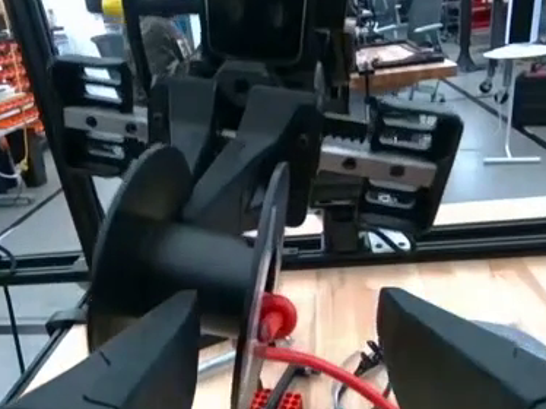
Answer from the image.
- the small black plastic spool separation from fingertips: 3 cm
